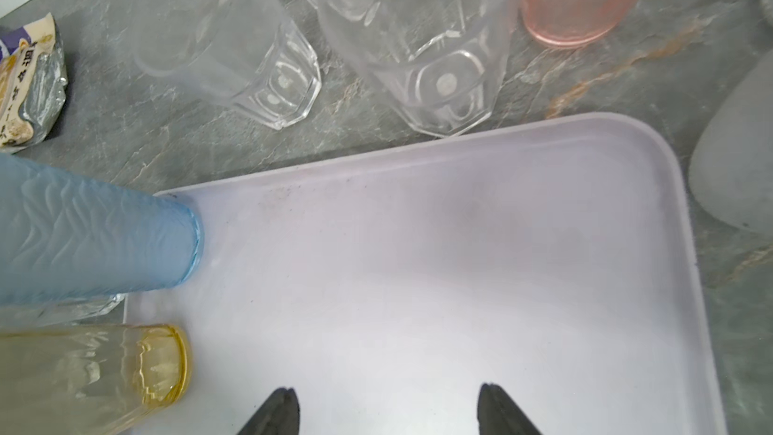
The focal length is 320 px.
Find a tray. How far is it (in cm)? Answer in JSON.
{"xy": [401, 275], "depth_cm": 19.6}
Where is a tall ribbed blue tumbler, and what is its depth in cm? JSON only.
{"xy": [50, 234], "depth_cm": 16.7}
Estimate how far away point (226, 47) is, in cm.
17.3
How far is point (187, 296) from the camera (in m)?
0.259
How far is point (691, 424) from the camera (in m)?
0.139
